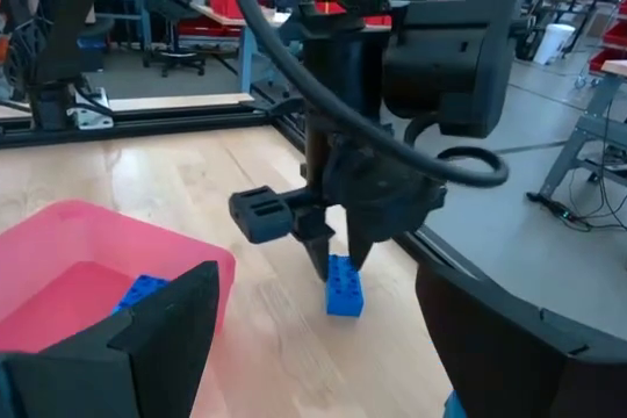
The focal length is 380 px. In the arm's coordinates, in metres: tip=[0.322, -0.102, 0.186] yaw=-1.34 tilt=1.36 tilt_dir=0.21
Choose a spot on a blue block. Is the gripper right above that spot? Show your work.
Blue block: at (345, 301)
Where the gripper would land: below the image
Error right in the image ≈ 0.062 m
Error up in the image ≈ 0.161 m
Image right, in the arm's axes = (cos(yaw), sin(yaw)) = (cos(-1.34), sin(-1.34)) = (0.229, -0.973)
Image up, in the arm's axes = (-sin(yaw), cos(yaw)) = (0.973, 0.229)
Move = error right * image right + error up * image up = 0.062 * (0.229, -0.973) + 0.161 * (0.973, 0.229) = (0.171, -0.023) m
Target = tip + move = (0.322, -0.102) + (0.171, -0.023) = (0.493, -0.125) m
Length of the move = sqrt(0.171^2 + (-0.023)^2) = 0.173 m
Lined up (within 0.02 m)? 0.173 >= 0.02, so no
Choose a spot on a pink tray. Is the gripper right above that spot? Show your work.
Pink tray: at (38, 285)
Where the gripper would land: below the image
Error right in the image ≈ -0.215 m
Error up in the image ≈ 0.162 m
Image right, in the arm's axes = (cos(yaw), sin(yaw)) = (cos(-1.34), sin(-1.34)) = (0.229, -0.973)
Image up, in the arm's axes = (-sin(yaw), cos(yaw)) = (0.973, 0.229)
Move = error right * image right + error up * image up = -0.215 * (0.229, -0.973) + 0.162 * (0.973, 0.229) = (0.108, 0.246) m
Target = tip + move = (0.322, -0.102) + (0.108, 0.246) = (0.430, 0.144) m
Length of the move = sqrt(0.108^2 + 0.246^2) = 0.269 m
Lined up (within 0.02 m)? 0.269 >= 0.02, so no
